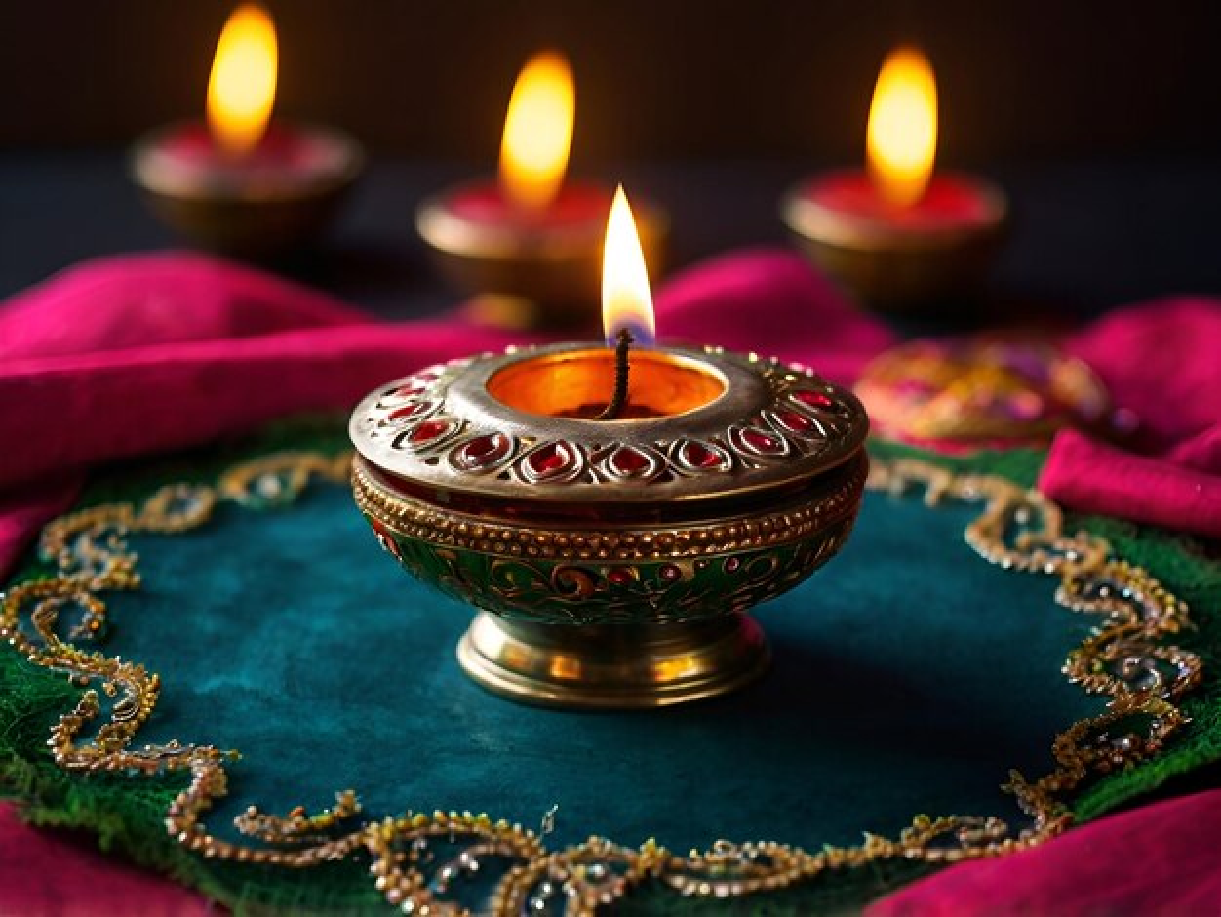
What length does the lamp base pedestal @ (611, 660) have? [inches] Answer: It measures roughly 2.3 in.
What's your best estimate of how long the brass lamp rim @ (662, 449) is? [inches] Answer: Probably 3.7 in.
